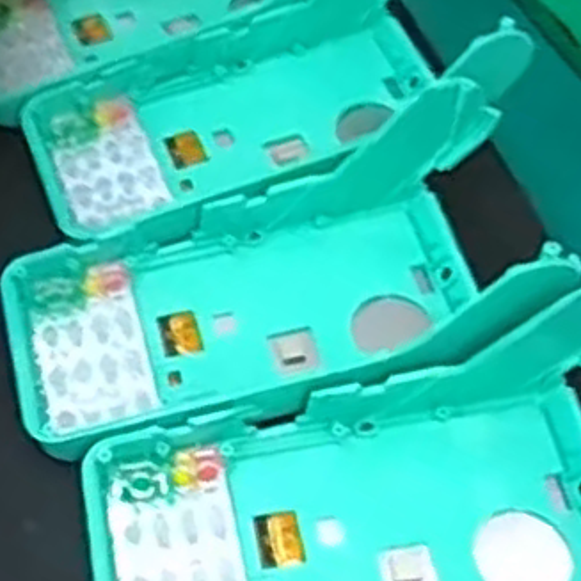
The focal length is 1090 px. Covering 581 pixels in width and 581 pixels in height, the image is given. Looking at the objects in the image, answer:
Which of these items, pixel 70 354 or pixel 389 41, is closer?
pixel 70 354

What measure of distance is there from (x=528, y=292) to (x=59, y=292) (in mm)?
153

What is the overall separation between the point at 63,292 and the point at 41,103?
84mm

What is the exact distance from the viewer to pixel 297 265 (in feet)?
1.253

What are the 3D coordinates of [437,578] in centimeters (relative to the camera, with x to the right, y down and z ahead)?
(4.3, 8.4, 32.2)

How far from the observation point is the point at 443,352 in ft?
1.105

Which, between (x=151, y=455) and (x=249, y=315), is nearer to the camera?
(x=151, y=455)

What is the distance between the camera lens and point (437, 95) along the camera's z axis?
36.2 cm

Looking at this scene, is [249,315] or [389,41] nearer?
[249,315]

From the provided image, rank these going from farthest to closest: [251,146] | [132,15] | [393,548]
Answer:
[132,15], [251,146], [393,548]

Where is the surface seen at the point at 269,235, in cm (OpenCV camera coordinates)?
(-0.8, -1.9, 38.7)

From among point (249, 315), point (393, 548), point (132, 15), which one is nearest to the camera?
point (393, 548)

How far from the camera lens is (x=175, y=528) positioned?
0.321m

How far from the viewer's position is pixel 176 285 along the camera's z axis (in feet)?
1.232

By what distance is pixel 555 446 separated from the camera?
0.345m

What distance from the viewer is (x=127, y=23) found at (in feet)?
1.486

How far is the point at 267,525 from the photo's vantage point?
32.8cm

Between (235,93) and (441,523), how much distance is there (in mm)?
188

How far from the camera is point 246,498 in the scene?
331mm

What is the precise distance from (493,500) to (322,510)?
0.170ft

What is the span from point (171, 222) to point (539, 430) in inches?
5.53

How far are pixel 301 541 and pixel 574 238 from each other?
175 millimetres

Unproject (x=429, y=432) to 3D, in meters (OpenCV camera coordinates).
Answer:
(0.043, 0.045, 0.348)
